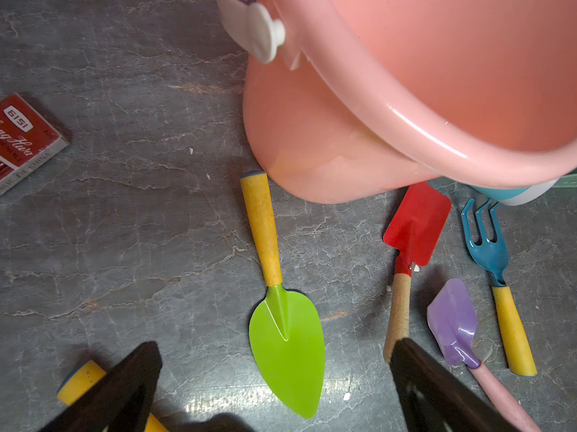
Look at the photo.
Question: Fingertips to the blue fork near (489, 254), what's the distance in mm? Format: JSON
Answer: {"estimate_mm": 376}

Question: State the lateral offset of the bucket near (402, 93) with respect to the gripper tips. (Unit: mm) Format: JSON Use signs: + is right.
Answer: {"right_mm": 42}

Question: How much higher or lower than the tool line is the bucket near (402, 93), as seen by the wrist camera in mm? Format: JSON Positive means up.
Answer: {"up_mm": 85}

Question: If the hand keeps moving straight where it points, how far until the fingertips are level with the bucket near (402, 93) in mm? Format: JSON
Answer: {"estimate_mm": 26}

